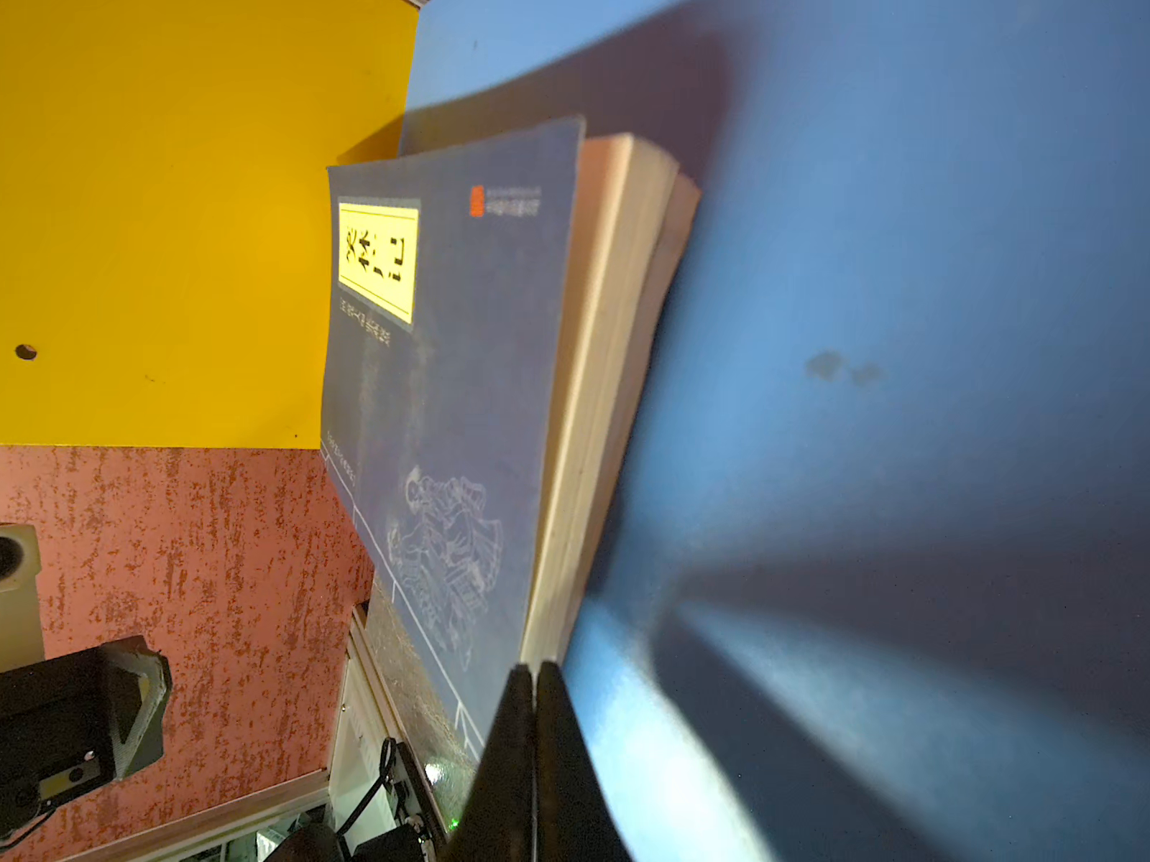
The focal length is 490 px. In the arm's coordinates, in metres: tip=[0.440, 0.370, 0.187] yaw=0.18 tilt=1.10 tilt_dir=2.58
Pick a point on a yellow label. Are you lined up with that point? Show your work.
Yellow label: at (378, 231)
Going straight down, the gripper lands at: (612, 670)
Error right in the image ≈ -0.072 m
Error up in the image ≈ 0.123 m
Image right, in the arm's axes = (cos(yaw), sin(yaw)) = (cos(0.18), sin(0.18)) = (0.984, 0.179)
Image up, in the arm's axes = (-sin(yaw), cos(yaw)) = (-0.179, 0.984)
Move = error right × image right + error up × image up = -0.072 × (0.984, 0.179) + 0.123 × (-0.179, 0.984) = (-0.093, 0.108) m
New position = tip + move = (0.440, 0.370) + (-0.093, 0.108) = (0.347, 0.478) m
Distance to move = √((-0.093)² + 0.108²) = 0.143 m
Lined up (within 0.02 m)? 0.143 ≥ 0.02, so no
